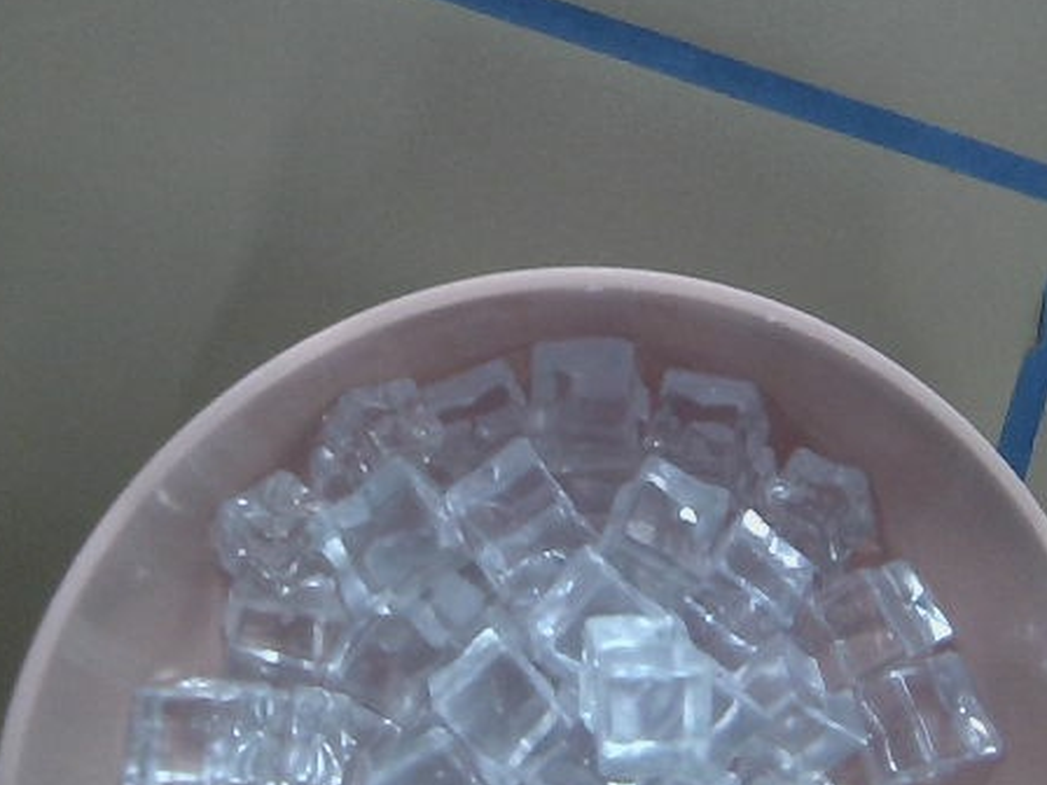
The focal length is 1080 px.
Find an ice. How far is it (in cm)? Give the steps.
Position in the image: (646, 681)
Opposite edges: (646, 617), (646, 776)
Apparent size = 776 - 617 = 159 px
Real size ≈ 2.9 cm
Distance = focal length * real size / apparent size = 1080 * 2.9 / 159 = 19.7 cm
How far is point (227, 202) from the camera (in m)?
0.284
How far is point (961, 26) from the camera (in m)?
0.298
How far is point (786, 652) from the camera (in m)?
0.237
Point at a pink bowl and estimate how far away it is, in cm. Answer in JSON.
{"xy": [132, 617], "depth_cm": 20.8}
